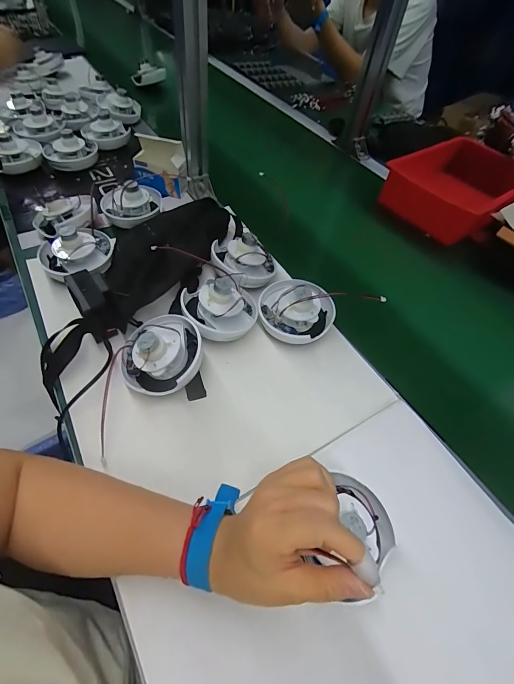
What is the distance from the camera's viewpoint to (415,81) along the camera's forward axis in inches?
44.75

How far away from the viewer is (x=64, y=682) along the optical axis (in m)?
0.23

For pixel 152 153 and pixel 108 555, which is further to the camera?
pixel 152 153

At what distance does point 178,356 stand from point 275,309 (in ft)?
0.49

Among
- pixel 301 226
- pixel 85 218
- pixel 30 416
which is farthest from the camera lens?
pixel 301 226

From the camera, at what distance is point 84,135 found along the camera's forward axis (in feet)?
2.37

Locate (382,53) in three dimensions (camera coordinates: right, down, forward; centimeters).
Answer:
(24.0, -55.9, 65.0)

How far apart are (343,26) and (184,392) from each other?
4.299 feet

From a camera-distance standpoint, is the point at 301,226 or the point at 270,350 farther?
the point at 301,226

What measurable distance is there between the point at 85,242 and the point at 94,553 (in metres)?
0.41

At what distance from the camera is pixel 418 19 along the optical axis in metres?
0.94

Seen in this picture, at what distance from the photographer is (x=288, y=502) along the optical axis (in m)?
0.24

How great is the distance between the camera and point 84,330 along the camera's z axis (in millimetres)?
432

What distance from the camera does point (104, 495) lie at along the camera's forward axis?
314 millimetres

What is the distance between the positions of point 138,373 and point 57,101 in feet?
2.34

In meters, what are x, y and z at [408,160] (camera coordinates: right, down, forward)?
(0.309, -0.375, 0.707)

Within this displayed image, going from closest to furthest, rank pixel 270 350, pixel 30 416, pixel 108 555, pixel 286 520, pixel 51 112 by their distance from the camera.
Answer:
pixel 286 520
pixel 108 555
pixel 270 350
pixel 30 416
pixel 51 112

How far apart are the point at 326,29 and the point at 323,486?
3.732ft

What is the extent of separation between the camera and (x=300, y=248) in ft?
3.61

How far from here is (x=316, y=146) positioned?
102.6 centimetres

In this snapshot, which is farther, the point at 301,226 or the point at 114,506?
the point at 301,226

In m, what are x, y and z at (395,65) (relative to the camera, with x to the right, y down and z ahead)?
(0.421, -0.849, 1.035)

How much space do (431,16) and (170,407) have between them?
4.157 ft
